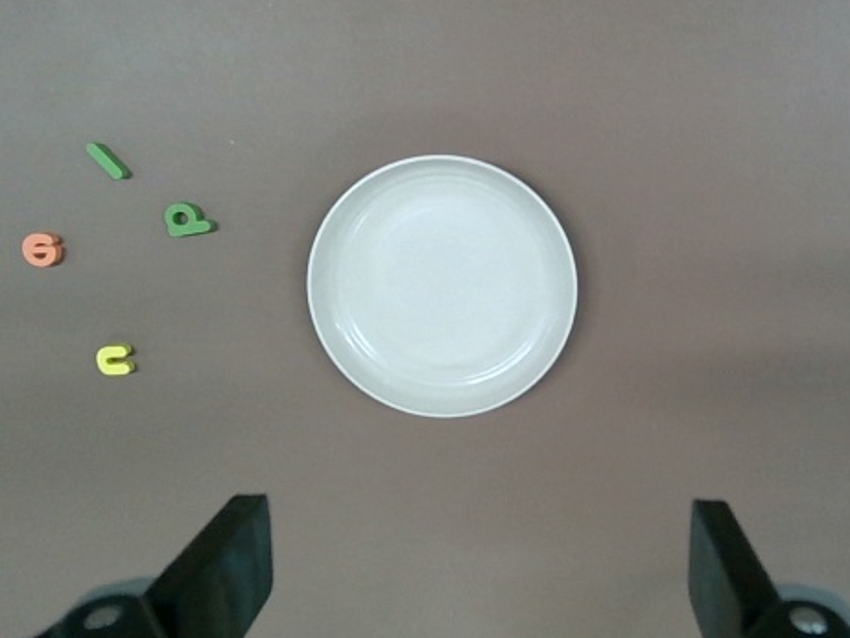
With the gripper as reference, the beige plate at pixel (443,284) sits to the left.
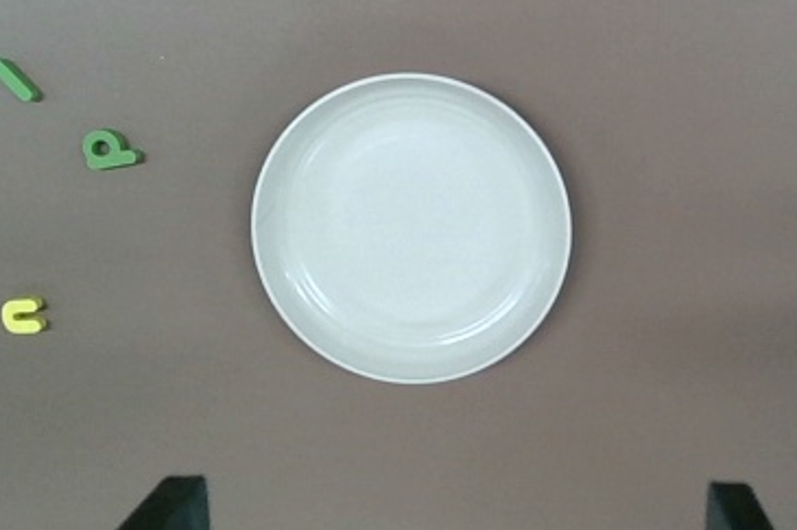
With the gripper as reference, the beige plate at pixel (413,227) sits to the left.
